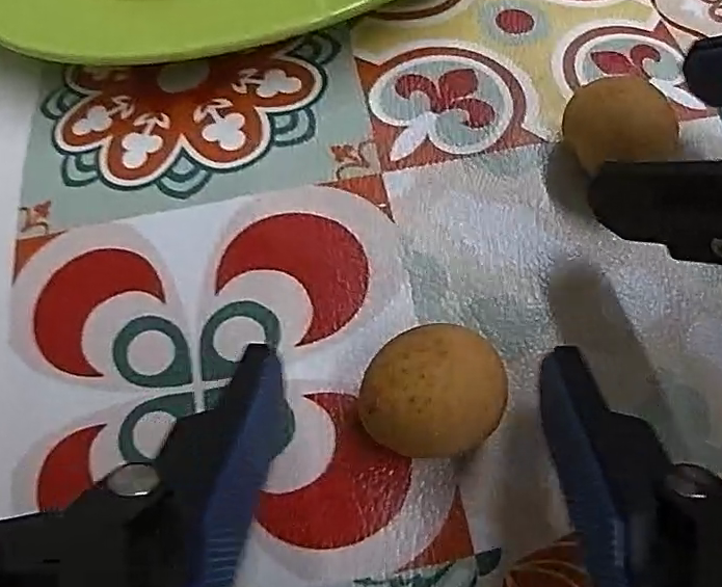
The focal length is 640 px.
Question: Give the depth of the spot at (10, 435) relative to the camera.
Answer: The camera is 13.3 cm from the spot at (10, 435).

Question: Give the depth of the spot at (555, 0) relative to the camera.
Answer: The camera is 17.8 cm from the spot at (555, 0).

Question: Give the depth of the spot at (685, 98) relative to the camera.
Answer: The camera is 16.0 cm from the spot at (685, 98).

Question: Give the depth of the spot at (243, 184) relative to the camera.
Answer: The camera is 15.6 cm from the spot at (243, 184).

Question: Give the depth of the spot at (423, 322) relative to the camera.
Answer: The camera is 14.0 cm from the spot at (423, 322).

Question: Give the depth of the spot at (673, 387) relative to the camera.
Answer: The camera is 13.0 cm from the spot at (673, 387).

